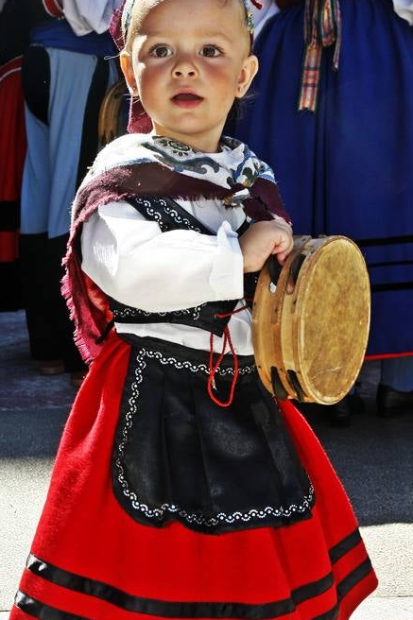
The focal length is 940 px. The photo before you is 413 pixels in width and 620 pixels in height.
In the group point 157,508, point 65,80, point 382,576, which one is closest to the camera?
point 157,508

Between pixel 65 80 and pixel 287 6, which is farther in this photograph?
pixel 65 80

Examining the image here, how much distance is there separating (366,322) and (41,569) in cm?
71

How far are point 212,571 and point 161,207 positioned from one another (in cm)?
60

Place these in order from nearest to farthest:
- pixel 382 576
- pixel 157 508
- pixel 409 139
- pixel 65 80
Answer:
1. pixel 157 508
2. pixel 382 576
3. pixel 409 139
4. pixel 65 80

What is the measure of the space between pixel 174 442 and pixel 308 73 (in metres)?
1.76

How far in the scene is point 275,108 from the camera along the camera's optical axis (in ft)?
10.1

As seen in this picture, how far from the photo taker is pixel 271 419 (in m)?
1.65

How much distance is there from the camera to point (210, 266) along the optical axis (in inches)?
56.5

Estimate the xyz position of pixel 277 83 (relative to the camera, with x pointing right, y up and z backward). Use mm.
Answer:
(235, 750, -3094)

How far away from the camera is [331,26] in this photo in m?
2.93

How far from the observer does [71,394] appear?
3.84 meters

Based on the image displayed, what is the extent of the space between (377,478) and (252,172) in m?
1.28

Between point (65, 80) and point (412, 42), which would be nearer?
point (412, 42)

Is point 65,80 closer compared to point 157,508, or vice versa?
point 157,508

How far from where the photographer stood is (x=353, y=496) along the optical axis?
254cm

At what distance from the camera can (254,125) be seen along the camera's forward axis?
314cm

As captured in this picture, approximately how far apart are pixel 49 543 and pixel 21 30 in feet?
9.94

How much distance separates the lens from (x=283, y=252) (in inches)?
60.8

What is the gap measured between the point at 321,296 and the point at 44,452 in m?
1.71

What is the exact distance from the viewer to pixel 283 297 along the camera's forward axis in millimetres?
1496

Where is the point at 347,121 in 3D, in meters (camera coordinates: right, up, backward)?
(0.45, 0.60, -2.99)

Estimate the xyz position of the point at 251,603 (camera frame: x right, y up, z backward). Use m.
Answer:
(0.07, -0.47, -1.53)
